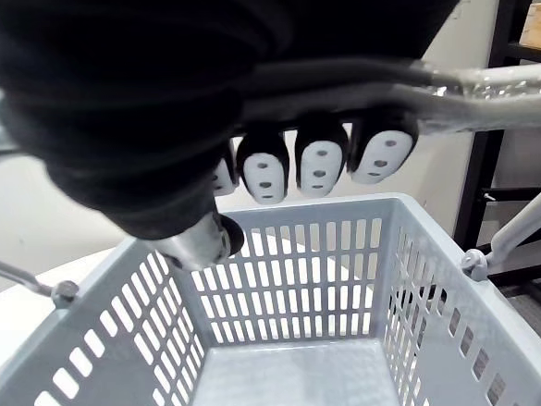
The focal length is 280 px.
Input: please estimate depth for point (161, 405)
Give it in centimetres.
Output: Its depth is about 23.3 centimetres.
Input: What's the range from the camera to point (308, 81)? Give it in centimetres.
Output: Looks like 7.3 centimetres.
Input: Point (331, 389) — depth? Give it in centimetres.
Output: 29.2 centimetres, roughly.
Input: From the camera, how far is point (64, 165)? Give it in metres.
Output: Around 0.063 metres.
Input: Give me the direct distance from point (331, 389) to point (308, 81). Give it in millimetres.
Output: Looks like 322 millimetres.
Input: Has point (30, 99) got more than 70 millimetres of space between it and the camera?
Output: No.
